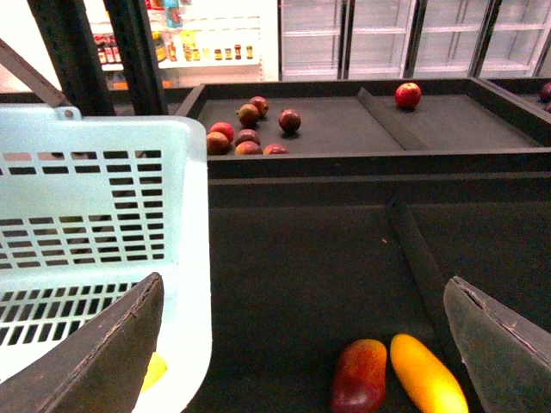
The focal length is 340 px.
Operator: Robot self-check: advance 110 mm in gripper direction; still short of the yellow mango? Write 1 for yes and 0 for no.
Robot: 1
Operator: Is the yellow mango located on the left relative to the gripper in this image? Write 1 for yes and 0 for no.
Robot: 0
Operator: Ignoring left-right and up-down, how far ahead of the fingers along the gripper's axis is the basket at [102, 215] (millimeters)? Answer in a sentence.
Robot: Along where the gripper points, the separation between its tips and the basket is 258 mm.
Operator: If the gripper were to line up with the basket, would it shift left or right? Answer in a sentence.
Robot: In this image, the basket sits on the gripper's left.
Operator: Vertically, in the tool's frame, how far is it from the tool tip's line to the yellow mango (millimeters)? Answer in a sentence.
Robot: In the eye-in-hand camera, the up/down gap between the gripper's aim and the yellow mango is 330 mm down.
